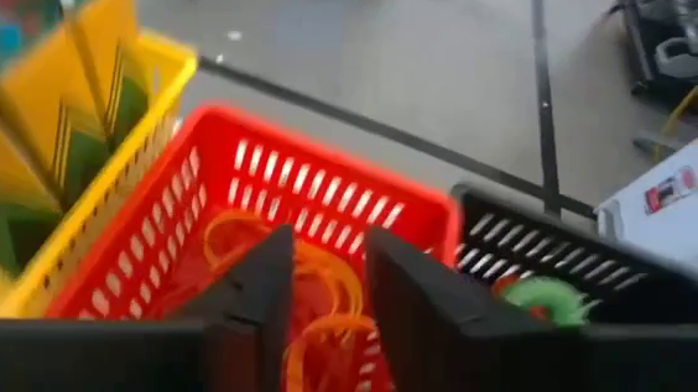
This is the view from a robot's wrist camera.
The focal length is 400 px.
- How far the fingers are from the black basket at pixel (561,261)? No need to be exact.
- 13 centimetres
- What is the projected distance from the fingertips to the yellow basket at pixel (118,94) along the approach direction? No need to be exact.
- 6 centimetres
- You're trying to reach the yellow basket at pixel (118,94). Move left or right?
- Left
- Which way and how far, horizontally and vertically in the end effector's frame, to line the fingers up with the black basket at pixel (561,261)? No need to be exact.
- 11 centimetres to the right, 4 centimetres down
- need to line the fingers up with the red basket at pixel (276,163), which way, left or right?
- Left
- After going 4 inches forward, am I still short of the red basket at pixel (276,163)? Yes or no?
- No
